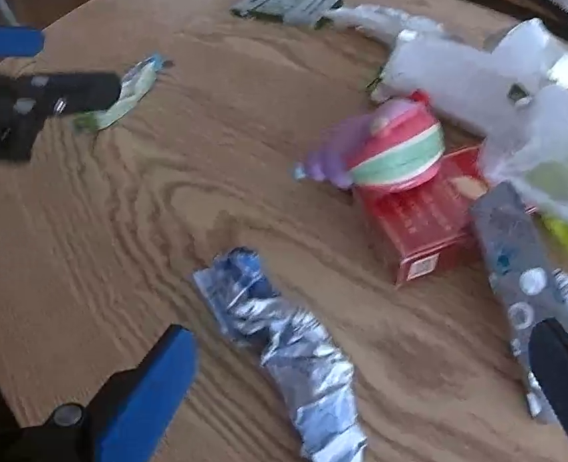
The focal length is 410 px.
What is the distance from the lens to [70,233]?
247 mm

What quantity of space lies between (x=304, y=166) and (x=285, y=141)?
0.044 meters

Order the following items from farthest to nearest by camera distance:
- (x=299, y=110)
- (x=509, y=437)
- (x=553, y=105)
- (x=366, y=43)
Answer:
(x=366, y=43) > (x=299, y=110) > (x=553, y=105) > (x=509, y=437)

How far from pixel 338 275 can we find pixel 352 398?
64 millimetres

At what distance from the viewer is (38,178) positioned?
283mm

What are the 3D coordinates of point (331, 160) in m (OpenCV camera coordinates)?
(0.025, -0.037, 0.214)

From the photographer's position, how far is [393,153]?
0.183 metres

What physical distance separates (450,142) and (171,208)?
0.186 meters

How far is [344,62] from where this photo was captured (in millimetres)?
314

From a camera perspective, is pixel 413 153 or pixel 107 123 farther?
pixel 107 123

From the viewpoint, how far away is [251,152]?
0.264 meters

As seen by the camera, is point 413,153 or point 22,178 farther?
point 22,178

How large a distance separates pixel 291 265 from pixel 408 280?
0.200 feet

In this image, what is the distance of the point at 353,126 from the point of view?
0.697ft

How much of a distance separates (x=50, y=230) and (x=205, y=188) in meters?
0.118

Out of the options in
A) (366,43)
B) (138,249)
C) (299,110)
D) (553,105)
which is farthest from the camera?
(366,43)

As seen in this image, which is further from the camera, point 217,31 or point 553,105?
point 217,31

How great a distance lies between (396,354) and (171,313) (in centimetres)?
11.6

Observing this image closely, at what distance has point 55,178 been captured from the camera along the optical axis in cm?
28.0

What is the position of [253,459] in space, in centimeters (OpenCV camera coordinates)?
(-1.8, 10.1, 16.3)

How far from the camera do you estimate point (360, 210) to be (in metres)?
0.215

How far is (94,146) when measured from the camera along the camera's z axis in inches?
11.52

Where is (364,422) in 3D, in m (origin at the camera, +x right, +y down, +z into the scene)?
(0.033, 0.086, 0.166)
